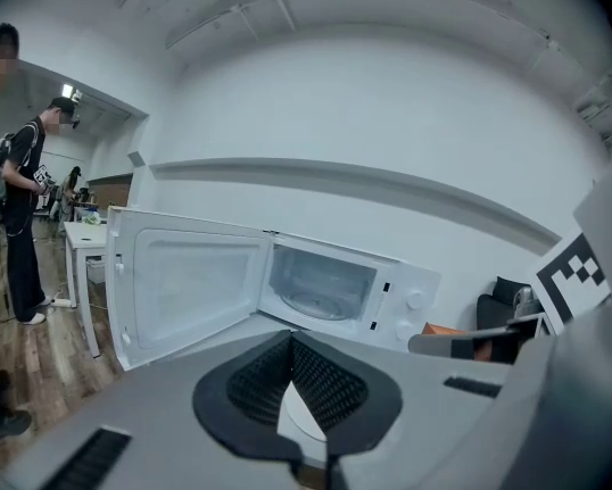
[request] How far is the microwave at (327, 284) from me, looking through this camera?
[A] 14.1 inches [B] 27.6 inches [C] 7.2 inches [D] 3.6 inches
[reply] [B]
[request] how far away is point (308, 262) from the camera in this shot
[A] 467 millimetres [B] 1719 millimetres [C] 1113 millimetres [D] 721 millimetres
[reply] [D]
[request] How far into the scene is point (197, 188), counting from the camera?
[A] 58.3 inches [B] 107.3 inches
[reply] [A]
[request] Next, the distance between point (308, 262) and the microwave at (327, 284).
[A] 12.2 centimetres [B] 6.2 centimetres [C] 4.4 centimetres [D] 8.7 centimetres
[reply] [A]
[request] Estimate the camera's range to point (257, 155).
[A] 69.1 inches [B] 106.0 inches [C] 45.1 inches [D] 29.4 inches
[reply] [C]
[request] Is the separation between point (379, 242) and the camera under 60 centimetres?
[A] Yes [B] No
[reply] [B]
